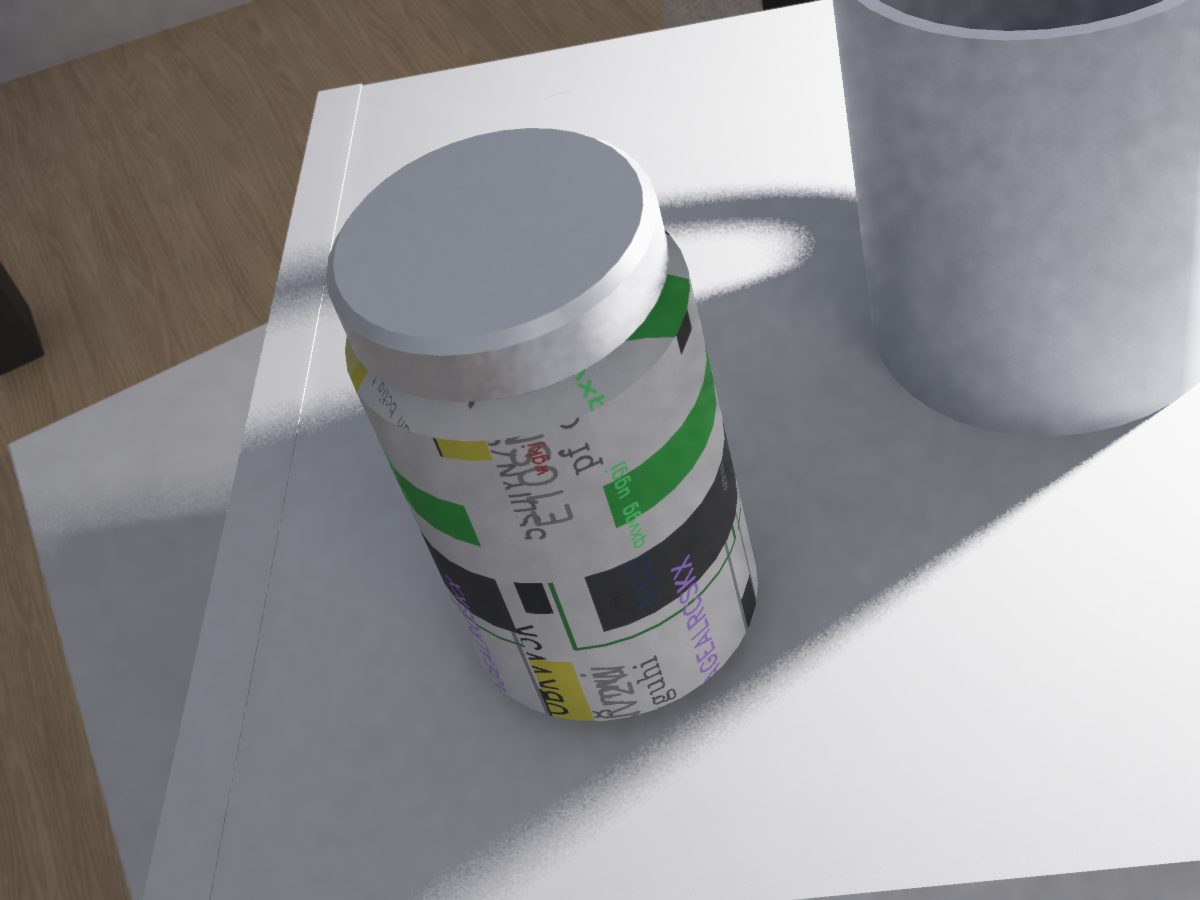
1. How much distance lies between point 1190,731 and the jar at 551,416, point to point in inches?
5.6 inches
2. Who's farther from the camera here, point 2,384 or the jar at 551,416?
point 2,384
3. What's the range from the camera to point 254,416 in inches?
16.9 inches
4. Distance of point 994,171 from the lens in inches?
12.4 inches
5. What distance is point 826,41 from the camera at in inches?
19.4 inches
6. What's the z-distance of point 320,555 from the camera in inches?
15.4 inches
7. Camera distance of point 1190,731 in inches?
12.2 inches
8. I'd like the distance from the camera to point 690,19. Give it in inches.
61.9 inches
